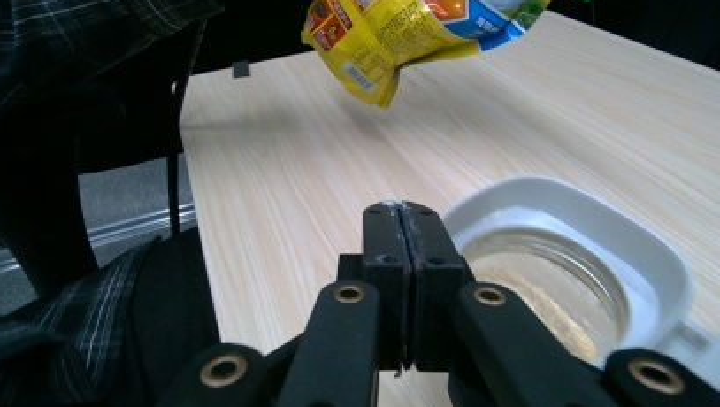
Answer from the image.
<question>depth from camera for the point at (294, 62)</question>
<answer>About 51.0 cm.</answer>
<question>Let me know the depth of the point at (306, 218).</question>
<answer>About 29.5 cm.</answer>
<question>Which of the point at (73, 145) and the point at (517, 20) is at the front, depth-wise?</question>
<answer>The point at (517, 20).</answer>
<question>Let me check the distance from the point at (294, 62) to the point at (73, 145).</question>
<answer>About 27.3 cm.</answer>
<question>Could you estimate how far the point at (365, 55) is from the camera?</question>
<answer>About 29.7 cm.</answer>
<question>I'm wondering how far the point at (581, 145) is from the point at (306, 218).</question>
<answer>About 25.9 cm.</answer>
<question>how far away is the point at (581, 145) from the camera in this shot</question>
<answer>About 35.3 cm.</answer>
